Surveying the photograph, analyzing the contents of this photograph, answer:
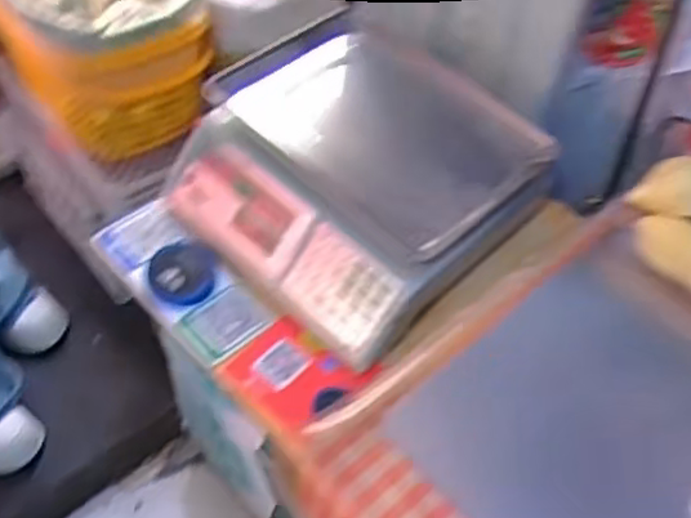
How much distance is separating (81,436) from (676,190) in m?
1.105

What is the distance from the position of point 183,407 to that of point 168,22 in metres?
0.633

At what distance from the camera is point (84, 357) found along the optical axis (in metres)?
1.487

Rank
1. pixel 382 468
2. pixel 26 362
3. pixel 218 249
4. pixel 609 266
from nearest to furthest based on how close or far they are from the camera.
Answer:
pixel 382 468 → pixel 609 266 → pixel 218 249 → pixel 26 362

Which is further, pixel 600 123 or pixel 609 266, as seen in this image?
pixel 600 123

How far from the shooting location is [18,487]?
4.449 ft

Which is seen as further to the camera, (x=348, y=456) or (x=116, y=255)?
(x=116, y=255)

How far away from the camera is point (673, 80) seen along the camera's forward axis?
0.876m

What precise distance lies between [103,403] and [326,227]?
2.631 ft

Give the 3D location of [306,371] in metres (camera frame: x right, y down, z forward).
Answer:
(-0.040, 0.116, 0.817)

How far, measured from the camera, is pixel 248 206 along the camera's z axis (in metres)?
0.871

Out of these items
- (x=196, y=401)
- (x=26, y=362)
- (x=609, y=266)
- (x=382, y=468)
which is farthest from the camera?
(x=26, y=362)

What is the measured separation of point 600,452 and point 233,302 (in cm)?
45.1

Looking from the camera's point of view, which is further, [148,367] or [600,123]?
[148,367]

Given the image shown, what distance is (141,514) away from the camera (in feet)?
4.511

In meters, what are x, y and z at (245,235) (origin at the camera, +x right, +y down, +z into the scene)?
(-0.108, -0.026, 0.869)

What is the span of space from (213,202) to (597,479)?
54.0 centimetres

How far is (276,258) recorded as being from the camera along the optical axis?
0.840m

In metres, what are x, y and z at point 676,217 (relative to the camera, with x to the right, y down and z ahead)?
(0.290, -0.037, 0.681)

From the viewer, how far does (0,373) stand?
1.332 m

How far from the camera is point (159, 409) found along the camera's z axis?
1481mm

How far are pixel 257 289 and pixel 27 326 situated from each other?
2.415ft

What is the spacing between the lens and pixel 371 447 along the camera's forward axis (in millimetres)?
591
